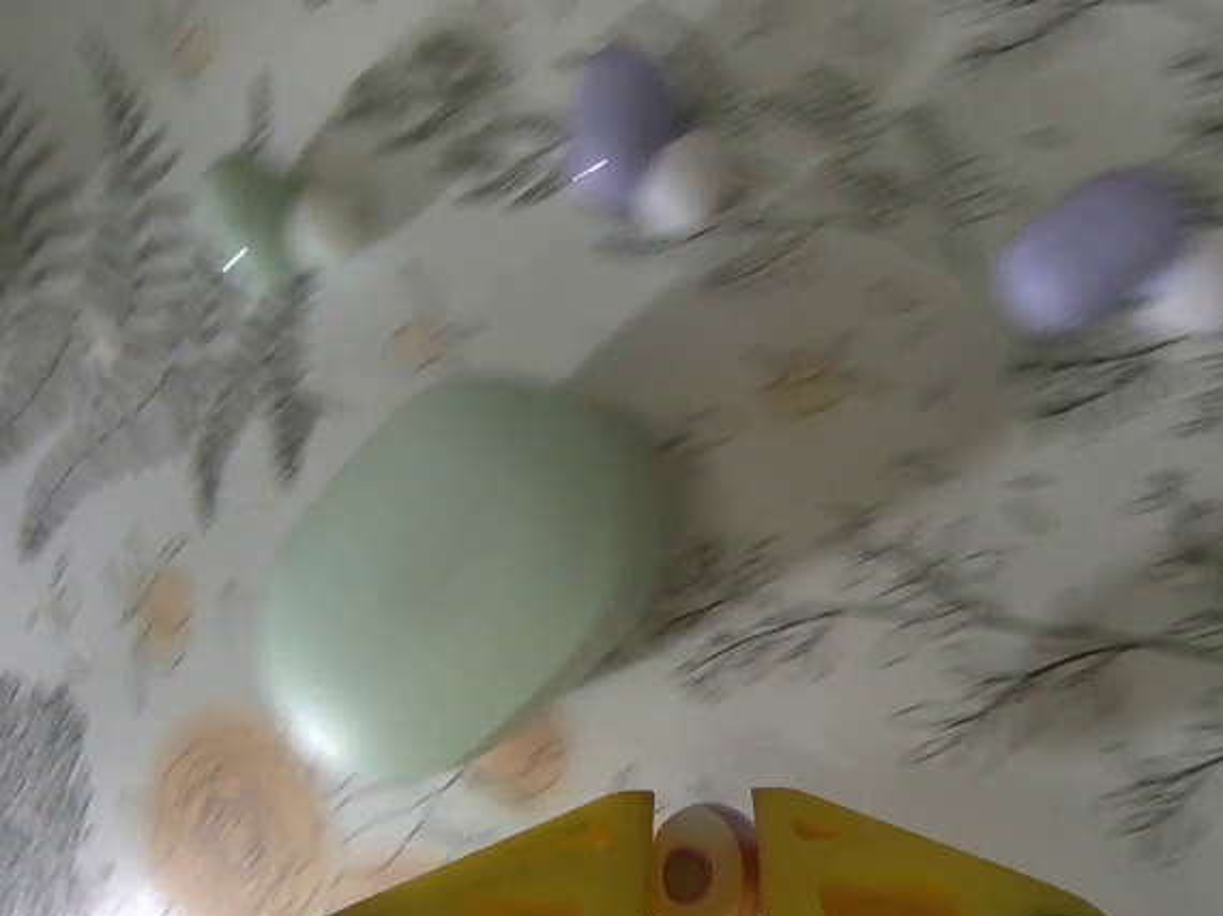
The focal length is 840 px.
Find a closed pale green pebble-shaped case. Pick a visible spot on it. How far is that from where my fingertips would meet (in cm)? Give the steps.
Where the fingertips would meet: pixel (703, 833), depth ≈ 9.3 cm
Closed pale green pebble-shaped case: pixel (462, 575), depth ≈ 10.2 cm
Forward = object depth - fingertip depth = 10.2 - 9.3 = 0.9 cm
Right of the fingertips ≈ -2.9 cm
Down from the fingertips ≈ -2.8 cm
Straight-line distance = √(forward² + right² + down²) = √(0.9² + (-2.9)² + (-2.8)²) = 4.1 cm
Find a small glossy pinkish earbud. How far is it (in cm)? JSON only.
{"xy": [698, 884], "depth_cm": 8.7}
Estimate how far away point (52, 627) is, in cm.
15.9
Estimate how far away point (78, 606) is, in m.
0.157
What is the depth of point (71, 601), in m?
0.157
